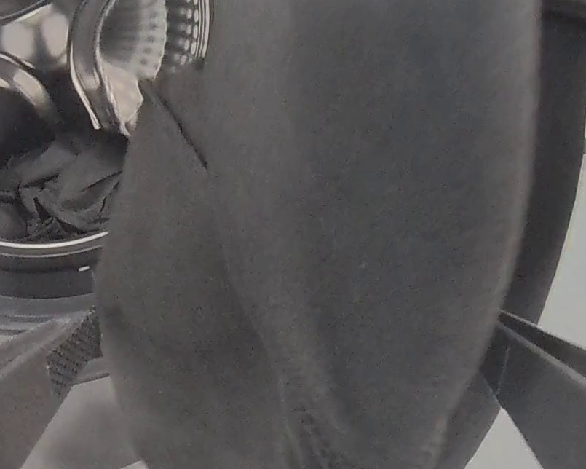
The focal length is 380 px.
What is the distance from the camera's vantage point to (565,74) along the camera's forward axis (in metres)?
0.073

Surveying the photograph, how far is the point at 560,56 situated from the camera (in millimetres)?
71

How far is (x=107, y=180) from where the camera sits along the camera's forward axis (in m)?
0.361

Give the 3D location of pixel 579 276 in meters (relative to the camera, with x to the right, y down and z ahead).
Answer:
(0.834, 0.170, 0.993)

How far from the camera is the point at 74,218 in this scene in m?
0.331

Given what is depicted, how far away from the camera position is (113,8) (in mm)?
382

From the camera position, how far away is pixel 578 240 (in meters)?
1.136

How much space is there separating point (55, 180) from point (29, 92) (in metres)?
0.151

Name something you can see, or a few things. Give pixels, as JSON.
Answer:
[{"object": "cloth", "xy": [342, 221]}]

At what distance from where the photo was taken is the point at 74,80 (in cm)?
39.2

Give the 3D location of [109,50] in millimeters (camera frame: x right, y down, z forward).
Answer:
(-236, -224, 407)

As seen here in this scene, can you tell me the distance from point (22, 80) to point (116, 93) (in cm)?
12.5

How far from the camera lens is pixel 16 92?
36.6 cm
